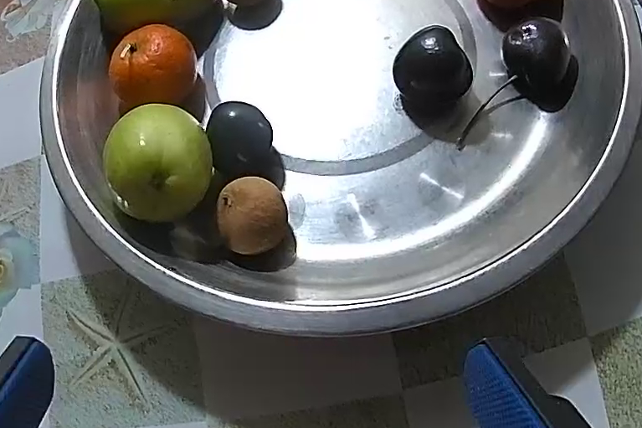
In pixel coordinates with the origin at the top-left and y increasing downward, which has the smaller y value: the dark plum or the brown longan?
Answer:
The dark plum.
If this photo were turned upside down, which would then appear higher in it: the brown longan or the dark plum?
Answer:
The brown longan.
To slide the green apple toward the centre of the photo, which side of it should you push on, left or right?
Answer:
Left.
